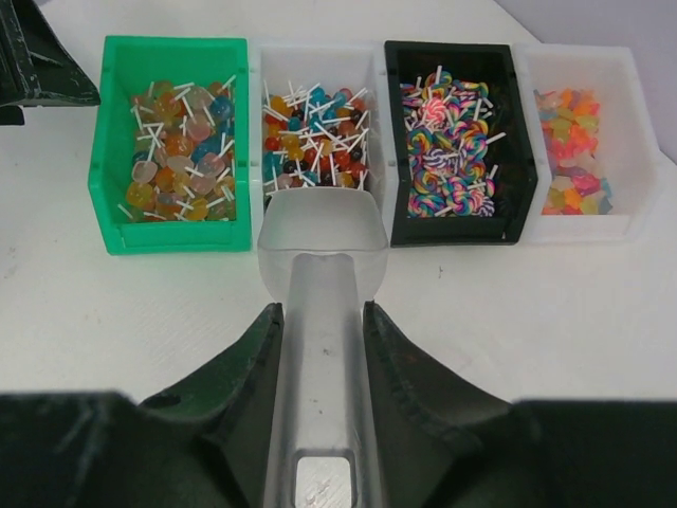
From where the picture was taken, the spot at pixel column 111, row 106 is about 364 millimeters away.
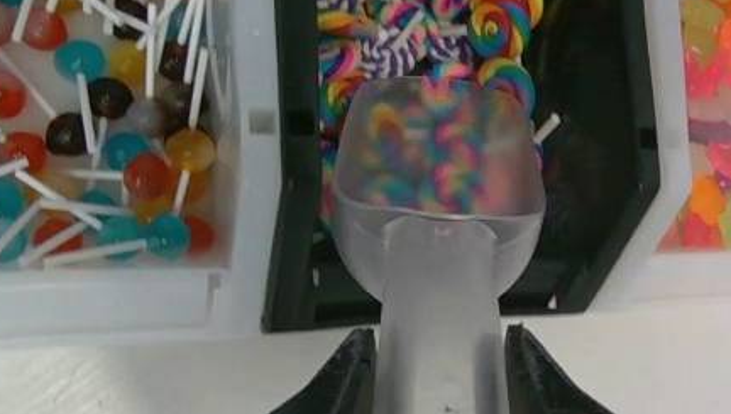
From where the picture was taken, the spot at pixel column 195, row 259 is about 232 millimeters away.
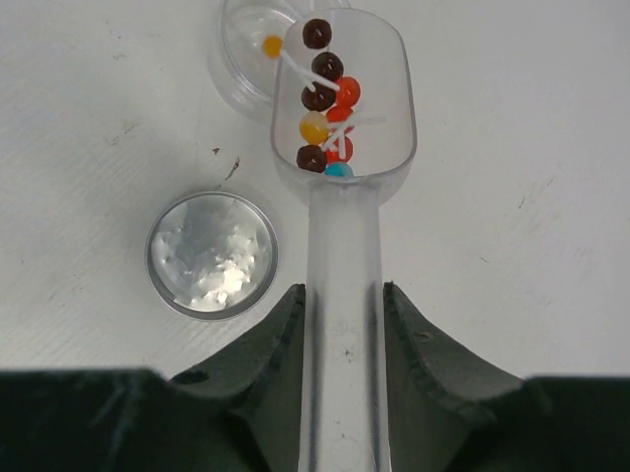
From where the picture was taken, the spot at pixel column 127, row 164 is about 278 millimeters away.
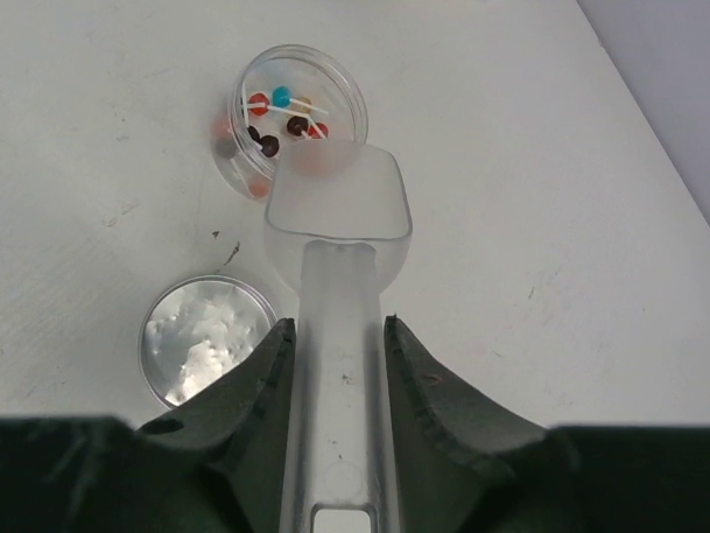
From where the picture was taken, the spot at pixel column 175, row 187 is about 309 millimeters away.
